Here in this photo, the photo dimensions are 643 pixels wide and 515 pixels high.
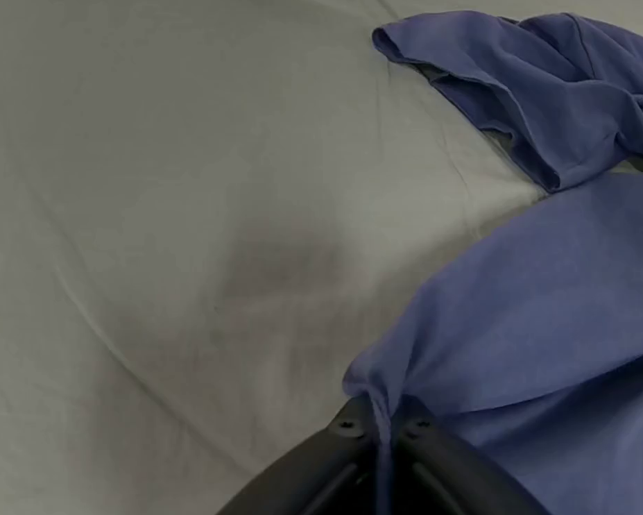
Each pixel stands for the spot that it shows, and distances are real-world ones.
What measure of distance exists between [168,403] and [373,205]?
0.369ft

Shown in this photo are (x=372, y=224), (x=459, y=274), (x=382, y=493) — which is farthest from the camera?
(x=372, y=224)

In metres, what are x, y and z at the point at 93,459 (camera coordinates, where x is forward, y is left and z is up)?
(0.113, 0.081, -0.070)

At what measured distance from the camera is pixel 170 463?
116mm

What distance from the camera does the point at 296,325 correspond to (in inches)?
5.53

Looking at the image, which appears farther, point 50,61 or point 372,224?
point 50,61

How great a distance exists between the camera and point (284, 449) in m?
0.120

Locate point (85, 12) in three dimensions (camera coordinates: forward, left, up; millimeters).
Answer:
(240, 196, 186)

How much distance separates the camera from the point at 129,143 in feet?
0.581

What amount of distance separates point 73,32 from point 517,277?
326 mm

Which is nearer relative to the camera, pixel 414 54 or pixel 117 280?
pixel 117 280

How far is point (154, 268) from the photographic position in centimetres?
14.8

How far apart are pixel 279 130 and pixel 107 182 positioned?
8.6cm

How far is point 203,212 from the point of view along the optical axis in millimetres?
161

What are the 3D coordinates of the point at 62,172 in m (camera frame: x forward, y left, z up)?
(0.168, 0.129, 0.039)

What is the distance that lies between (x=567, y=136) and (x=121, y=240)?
22.5 centimetres

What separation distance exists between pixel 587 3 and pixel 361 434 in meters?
0.532

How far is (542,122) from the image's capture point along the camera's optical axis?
0.184 metres

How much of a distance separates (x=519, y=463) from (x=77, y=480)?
0.504ft

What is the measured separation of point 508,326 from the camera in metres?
0.130

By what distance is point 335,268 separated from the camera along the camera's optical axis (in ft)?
0.498

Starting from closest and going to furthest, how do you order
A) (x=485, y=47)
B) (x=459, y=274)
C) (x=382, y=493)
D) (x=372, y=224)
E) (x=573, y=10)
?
(x=382, y=493)
(x=459, y=274)
(x=372, y=224)
(x=485, y=47)
(x=573, y=10)

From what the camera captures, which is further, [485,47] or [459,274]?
[485,47]
